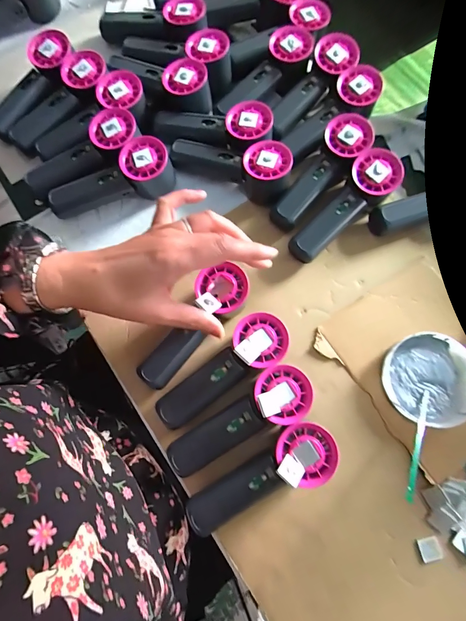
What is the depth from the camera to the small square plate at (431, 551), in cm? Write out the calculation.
Edges: (426, 537), (434, 562)
True size across the view: about 2.7 cm
Size in the image = sqrt((434 - 426)^2 + (562 - 537)^2) = 26 px
Focal length: about 320 px
Distance from the camera = focal length * true size / size in the image = 320 * 2.7 / 26 = 33.2 cm
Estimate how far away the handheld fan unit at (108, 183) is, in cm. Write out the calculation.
Edges: (54, 213), (169, 155)
True size across the view: about 16.1 cm
Size in the image = sqrt((169 - 54)^2 + (213 - 155)^2) = 129 px
Distance from the camera = focal length * true size / size in the image = 320 * 16.1 / 129 = 39.9 cm
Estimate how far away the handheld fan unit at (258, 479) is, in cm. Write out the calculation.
Edges: (186, 508), (336, 442)
True size across the view: about 15.5 cm
Size in the image = sqrt((336 - 186)^2 + (508 - 442)^2) = 164 px
Distance from the camera = focal length * true size / size in the image = 320 * 15.5 / 164 = 30.2 cm
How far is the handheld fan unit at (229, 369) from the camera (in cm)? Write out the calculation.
Edges: (156, 411), (284, 325)
True size across the view: about 15.9 cm
Size in the image = sqrt((284 - 156)^2 + (411 - 325)^2) = 154 px
Distance from the camera = focal length * true size / size in the image = 320 * 15.9 / 154 = 33.0 cm
